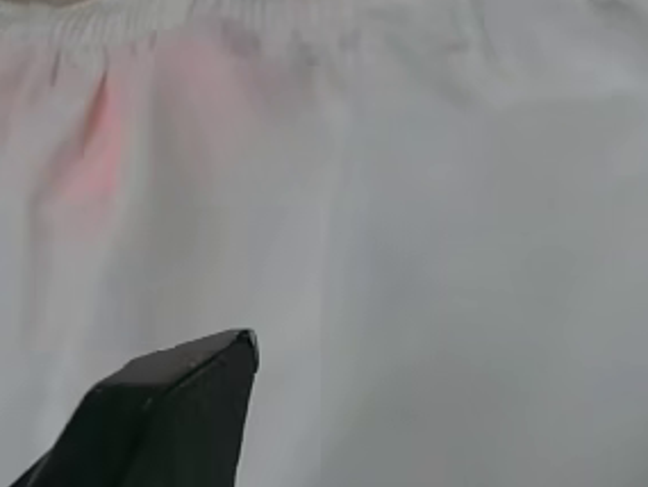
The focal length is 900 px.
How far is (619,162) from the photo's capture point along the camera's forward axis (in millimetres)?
204

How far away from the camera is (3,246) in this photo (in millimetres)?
235

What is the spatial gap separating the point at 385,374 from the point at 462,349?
0.054 feet

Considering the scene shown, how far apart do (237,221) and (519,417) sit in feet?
0.27

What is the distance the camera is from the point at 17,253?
232 millimetres

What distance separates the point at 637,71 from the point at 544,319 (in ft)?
0.26

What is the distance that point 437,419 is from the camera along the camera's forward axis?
0.17 meters

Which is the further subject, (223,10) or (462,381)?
(223,10)

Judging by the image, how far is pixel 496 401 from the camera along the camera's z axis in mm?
173

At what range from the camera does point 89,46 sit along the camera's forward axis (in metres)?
0.29

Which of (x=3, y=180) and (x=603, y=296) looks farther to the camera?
(x=3, y=180)

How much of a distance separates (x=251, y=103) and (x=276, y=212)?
43mm

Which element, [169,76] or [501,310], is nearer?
[501,310]

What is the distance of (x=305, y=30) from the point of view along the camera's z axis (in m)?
0.26

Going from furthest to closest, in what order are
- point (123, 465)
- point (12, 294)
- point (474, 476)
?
point (12, 294)
point (474, 476)
point (123, 465)

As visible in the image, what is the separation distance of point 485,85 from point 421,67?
0.02 metres

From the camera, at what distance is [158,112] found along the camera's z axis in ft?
0.83

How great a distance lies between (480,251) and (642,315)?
38mm

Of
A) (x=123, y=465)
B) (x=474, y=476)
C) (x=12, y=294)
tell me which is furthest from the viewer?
(x=12, y=294)

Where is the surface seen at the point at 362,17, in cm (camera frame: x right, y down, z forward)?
(1.2, -6.4, 26.2)

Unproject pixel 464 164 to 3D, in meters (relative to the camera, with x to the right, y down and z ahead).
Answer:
(0.034, -0.019, 0.215)

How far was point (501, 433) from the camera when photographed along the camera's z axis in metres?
0.17

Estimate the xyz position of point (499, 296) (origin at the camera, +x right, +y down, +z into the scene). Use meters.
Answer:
(0.037, 0.011, 0.188)
